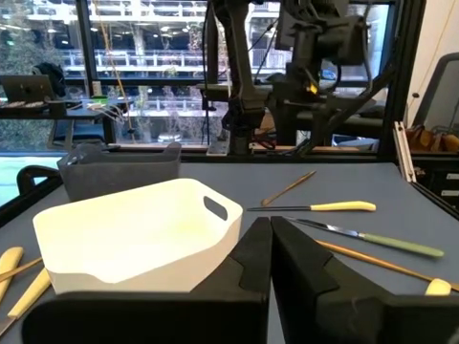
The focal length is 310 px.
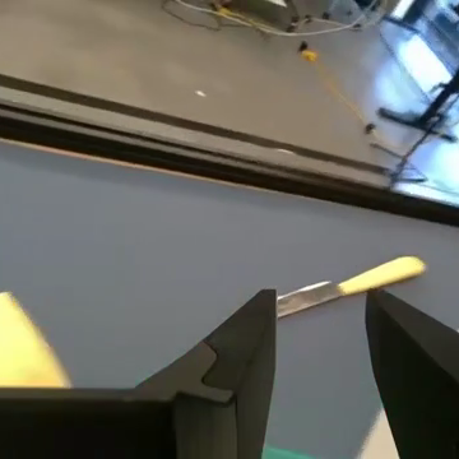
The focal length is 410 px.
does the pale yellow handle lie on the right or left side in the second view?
right
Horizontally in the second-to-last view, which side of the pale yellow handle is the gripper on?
right
